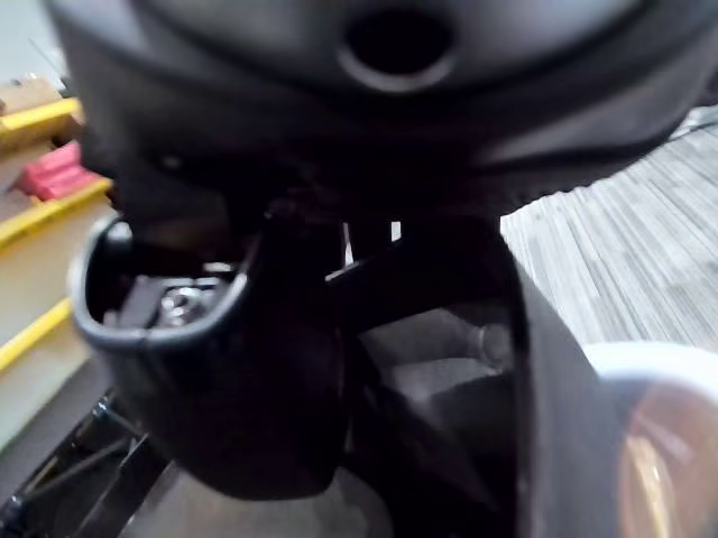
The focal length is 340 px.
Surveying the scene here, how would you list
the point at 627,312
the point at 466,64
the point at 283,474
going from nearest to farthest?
the point at 466,64 < the point at 283,474 < the point at 627,312

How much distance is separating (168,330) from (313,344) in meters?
0.025

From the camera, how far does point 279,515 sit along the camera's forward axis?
3.82 inches

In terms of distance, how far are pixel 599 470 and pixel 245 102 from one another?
8.0cm

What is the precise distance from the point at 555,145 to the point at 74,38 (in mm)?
63

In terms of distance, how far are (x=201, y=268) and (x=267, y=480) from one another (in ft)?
0.129

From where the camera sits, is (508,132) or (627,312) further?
(627,312)

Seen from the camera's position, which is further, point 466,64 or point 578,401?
point 578,401

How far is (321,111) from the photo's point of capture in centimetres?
4.2

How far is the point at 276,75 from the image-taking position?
4.0 centimetres

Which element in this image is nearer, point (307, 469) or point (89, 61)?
point (89, 61)

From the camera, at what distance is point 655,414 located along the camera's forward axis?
0.587ft

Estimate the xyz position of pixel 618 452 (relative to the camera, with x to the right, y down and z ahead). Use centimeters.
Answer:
(5.2, 3.7, 6.9)

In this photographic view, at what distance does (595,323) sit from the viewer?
71.8 centimetres

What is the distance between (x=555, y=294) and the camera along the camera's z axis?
80.2cm

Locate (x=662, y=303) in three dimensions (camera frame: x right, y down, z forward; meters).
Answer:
(0.593, 0.055, 0.676)

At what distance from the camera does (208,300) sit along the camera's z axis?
0.044 meters

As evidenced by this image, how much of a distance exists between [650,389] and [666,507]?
64mm

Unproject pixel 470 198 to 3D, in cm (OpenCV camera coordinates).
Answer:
(1.7, -1.2, 5.5)

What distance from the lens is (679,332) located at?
0.628 meters

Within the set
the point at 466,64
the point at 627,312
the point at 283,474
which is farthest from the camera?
the point at 627,312

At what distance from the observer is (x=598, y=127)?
0.155 feet
